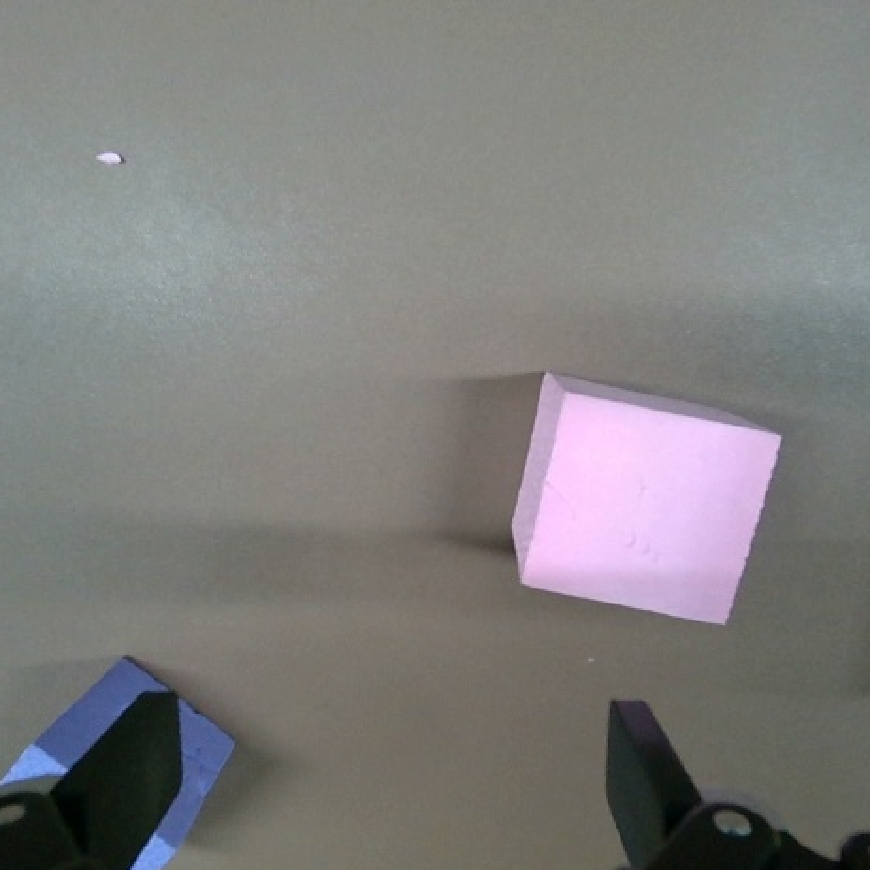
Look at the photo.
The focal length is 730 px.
From the camera's point of view, which way should the gripper move to reach the pink block @ [643, 494], right or left?

right

If a marble started at the pink block @ [643, 494] and rolled straight toward the left edge of the photo, would it cross the photo's centre line?

yes

